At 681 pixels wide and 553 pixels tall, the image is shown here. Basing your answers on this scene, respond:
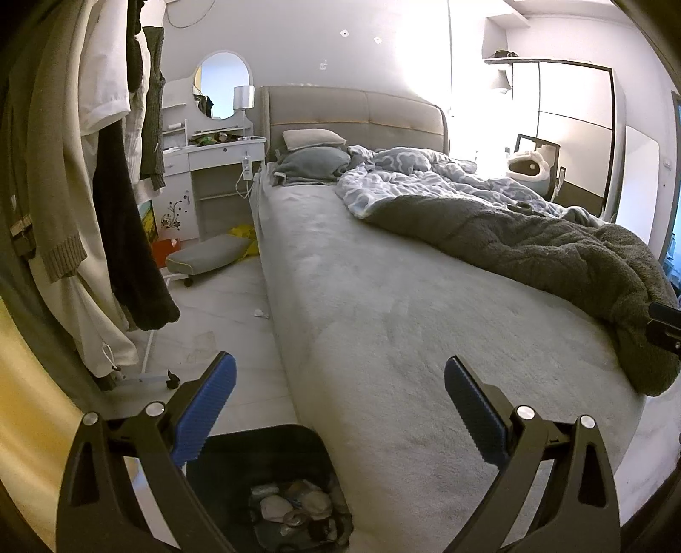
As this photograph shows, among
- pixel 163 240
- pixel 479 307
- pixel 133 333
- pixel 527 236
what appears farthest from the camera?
pixel 163 240

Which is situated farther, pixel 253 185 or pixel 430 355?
pixel 253 185

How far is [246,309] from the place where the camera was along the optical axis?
1027 mm

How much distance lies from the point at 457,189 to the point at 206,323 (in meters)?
1.35

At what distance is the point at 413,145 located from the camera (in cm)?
178.0

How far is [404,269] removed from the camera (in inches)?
17.87

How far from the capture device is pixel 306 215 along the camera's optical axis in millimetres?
720

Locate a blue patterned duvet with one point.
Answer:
(417,175)

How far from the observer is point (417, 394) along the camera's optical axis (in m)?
0.23

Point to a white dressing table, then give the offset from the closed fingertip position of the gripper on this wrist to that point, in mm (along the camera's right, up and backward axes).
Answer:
(217,158), offset (-717, 771, -1182)

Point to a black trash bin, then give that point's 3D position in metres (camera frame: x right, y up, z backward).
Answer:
[264,451], at (-0.117, -0.269, -0.340)

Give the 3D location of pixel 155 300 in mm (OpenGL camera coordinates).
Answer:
(-418, -43, -490)

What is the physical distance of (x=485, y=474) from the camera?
150 mm

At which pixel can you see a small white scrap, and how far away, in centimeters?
(261, 314), 100.5 centimeters

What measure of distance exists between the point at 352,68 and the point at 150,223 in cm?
180.5

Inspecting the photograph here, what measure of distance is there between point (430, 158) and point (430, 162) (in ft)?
0.10

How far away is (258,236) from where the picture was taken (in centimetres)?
124.0

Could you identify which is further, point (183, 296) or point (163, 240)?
point (163, 240)

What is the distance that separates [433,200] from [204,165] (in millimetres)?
1372

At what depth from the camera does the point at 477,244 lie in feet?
1.50

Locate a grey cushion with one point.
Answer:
[209,253]

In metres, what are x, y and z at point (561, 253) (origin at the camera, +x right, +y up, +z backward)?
(0.415, 0.052, -0.352)

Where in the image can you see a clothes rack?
(85, 170)
